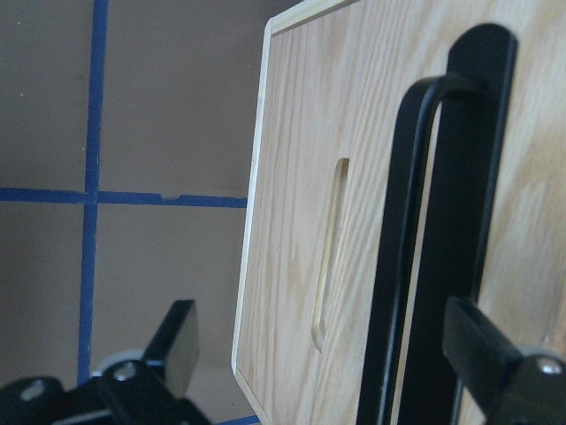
**What is the direct line distance between the spot at column 478, row 275 and the oblong notch seen at column 327, row 257? A rough figure will do.**
~0.11 m

**What is the direct line distance between the spot at column 72, row 407 and the spot at column 72, row 64? A rough figure will do.**
~0.28 m

**What is the direct line distance between the spot at column 300, row 385 and the spot at column 106, row 173? A rough figure will do.**
~0.22 m

**What is the direct line distance between the spot at column 166, row 405 and the spot at column 240, row 195? A rough figure will do.**
~0.31 m

**How far away from the viewer does the oblong notch seen at column 327, row 257 sit? A rough figure will do.**
~0.26 m

**Estimate the camera's range to the spot at column 240, row 195. A rough figure will do.**
~0.38 m

